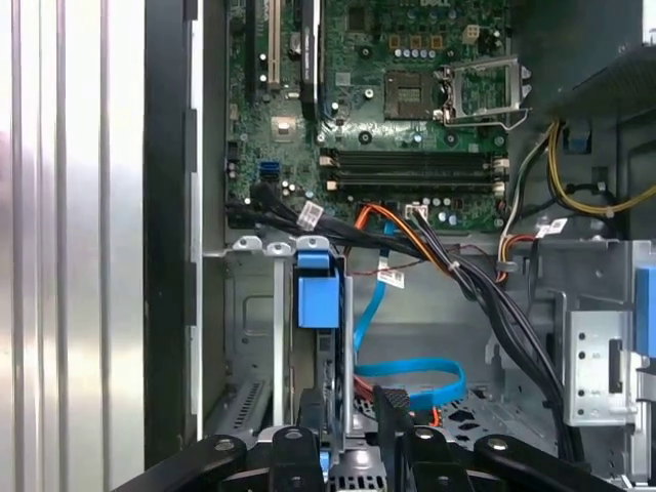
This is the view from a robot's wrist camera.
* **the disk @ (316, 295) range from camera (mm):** 214
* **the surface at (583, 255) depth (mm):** 252
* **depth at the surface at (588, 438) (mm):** 241
